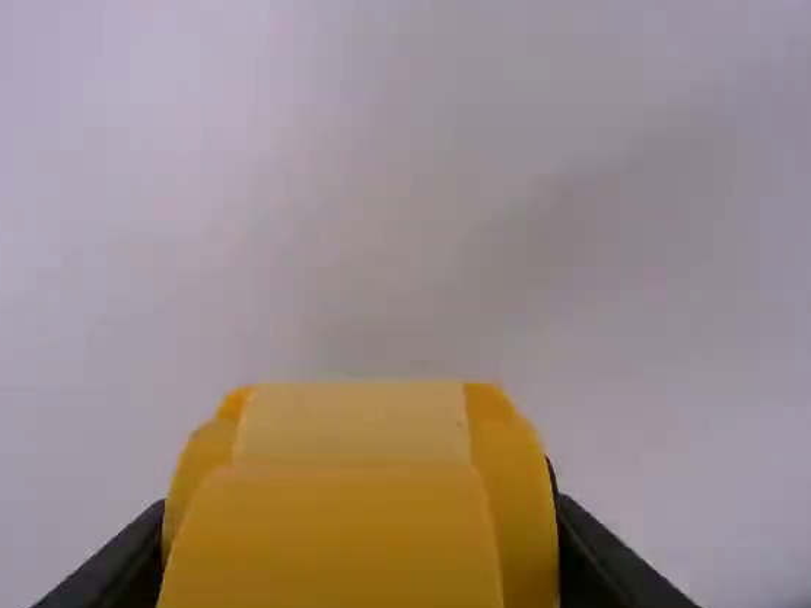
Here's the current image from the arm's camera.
Is the yellow taxi at pixel 334,547 within a radius of 0.02m around the gripper fingertips?
no
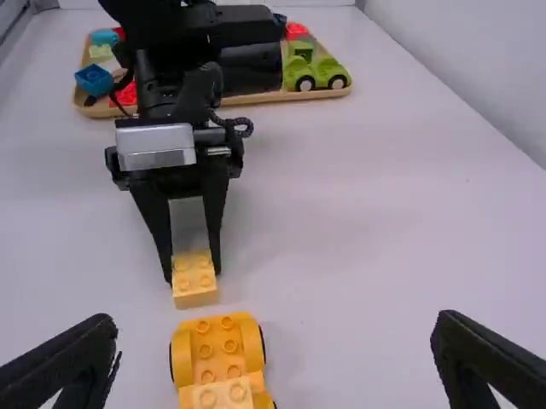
Is the blue block at pixel 94,79 within a radius of 0.9m around the gripper fingertips?
yes
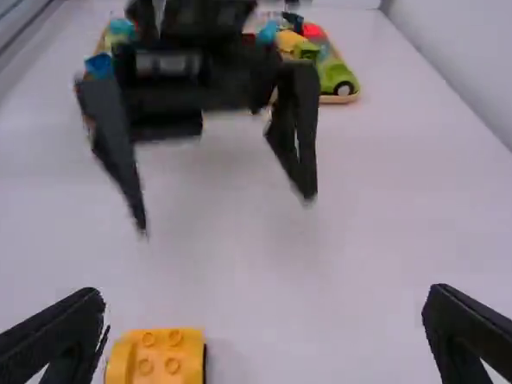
Is the yellow taxi within a radius of 0.25m around the gripper fingertips?
yes
